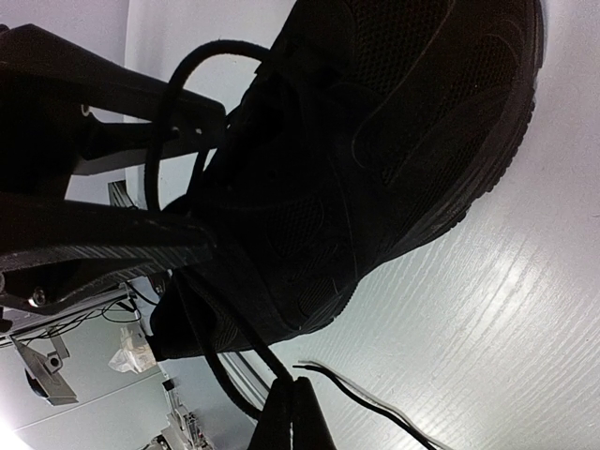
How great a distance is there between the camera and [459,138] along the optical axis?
3.55 inches

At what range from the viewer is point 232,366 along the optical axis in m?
0.378

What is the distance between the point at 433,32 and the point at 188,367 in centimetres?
65.2

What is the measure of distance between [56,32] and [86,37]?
5.6 centimetres

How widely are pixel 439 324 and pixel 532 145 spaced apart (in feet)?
0.345

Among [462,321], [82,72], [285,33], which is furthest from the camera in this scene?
[462,321]

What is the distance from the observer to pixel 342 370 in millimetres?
234

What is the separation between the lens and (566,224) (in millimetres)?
100

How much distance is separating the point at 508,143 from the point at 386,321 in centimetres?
12.8

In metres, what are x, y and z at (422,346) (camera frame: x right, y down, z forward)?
(0.076, 0.071, 0.172)

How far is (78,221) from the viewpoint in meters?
0.069

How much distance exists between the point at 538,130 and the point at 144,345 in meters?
0.979

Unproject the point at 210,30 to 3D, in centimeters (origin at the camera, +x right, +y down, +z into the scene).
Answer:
(-7.5, -17.7, 25.0)

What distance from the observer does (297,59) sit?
9.4 centimetres

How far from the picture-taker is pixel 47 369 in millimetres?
648

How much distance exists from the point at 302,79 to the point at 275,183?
0.112 ft

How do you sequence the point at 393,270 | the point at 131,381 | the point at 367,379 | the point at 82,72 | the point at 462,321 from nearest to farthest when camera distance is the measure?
1. the point at 82,72
2. the point at 462,321
3. the point at 393,270
4. the point at 367,379
5. the point at 131,381

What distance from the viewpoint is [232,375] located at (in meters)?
0.388

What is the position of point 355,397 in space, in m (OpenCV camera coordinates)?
(0.049, 0.135, 0.226)

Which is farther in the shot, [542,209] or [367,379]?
[367,379]

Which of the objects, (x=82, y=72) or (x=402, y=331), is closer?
(x=82, y=72)

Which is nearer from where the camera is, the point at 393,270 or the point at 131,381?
the point at 393,270

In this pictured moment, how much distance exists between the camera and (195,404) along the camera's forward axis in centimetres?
65.7
